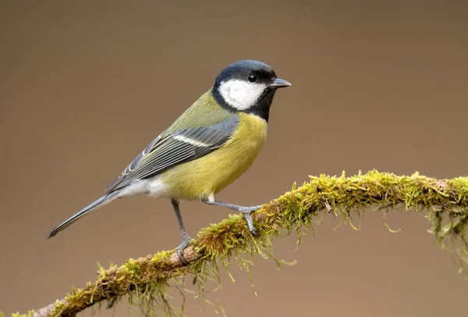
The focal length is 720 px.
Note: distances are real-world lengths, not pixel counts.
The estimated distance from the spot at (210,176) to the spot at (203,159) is 1cm.
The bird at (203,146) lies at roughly 32cm from the camera.
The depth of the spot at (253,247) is 28cm.
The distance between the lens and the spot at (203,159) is 32cm.
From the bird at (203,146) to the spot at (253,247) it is 6cm.
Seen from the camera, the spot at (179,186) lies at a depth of 32cm.
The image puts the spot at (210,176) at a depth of 32cm.
